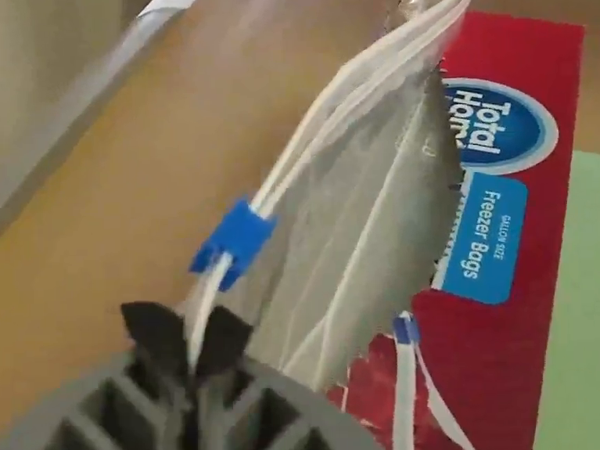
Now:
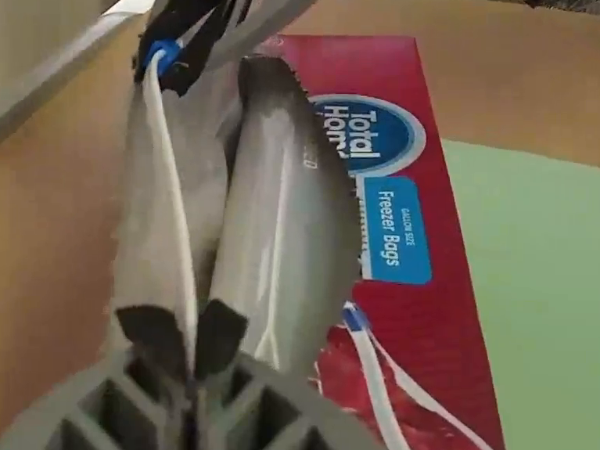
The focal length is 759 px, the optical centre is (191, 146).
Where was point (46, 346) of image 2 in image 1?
hidden
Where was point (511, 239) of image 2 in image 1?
out of view
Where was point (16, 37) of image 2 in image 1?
[37, 19]
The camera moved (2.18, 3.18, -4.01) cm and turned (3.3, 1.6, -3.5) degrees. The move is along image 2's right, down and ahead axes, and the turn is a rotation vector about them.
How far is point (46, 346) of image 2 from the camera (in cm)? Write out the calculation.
Same point in image 1: hidden, so can't triangulate
Estimated depth ≈ 27.3 cm
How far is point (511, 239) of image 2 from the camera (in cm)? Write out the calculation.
Same point in image 1: out of view, so can't triangulate
Estimated depth ≈ 31.9 cm
